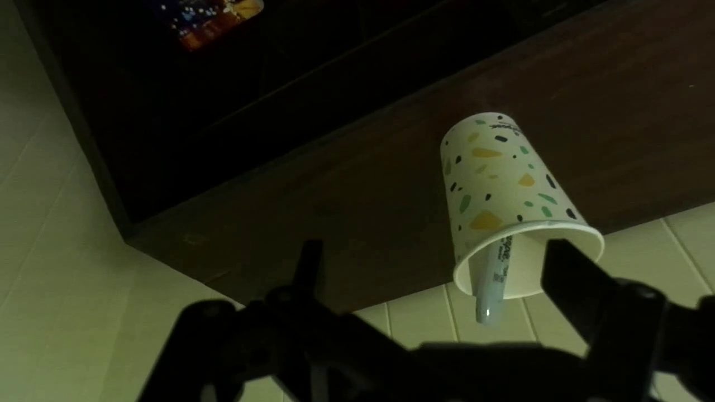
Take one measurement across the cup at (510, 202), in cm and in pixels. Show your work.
Physical size ≈ 7.5 cm
Endpoints: (453, 247), (550, 173)
Size in pixels = √((550 - 453)² + (247 - 173)²) = 122 px
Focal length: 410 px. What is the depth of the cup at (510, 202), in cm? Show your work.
Depth = focal length · physical size / size in pixels = 410 · 7.5 / 122 = 25.2 cm
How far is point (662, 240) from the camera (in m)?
0.443
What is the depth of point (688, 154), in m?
0.351
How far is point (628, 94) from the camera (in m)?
0.294
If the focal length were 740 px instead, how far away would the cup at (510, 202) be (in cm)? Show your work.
Depth = focal length · physical size / size in pixels = 740 · 7.5 / 122 = 45.5 cm
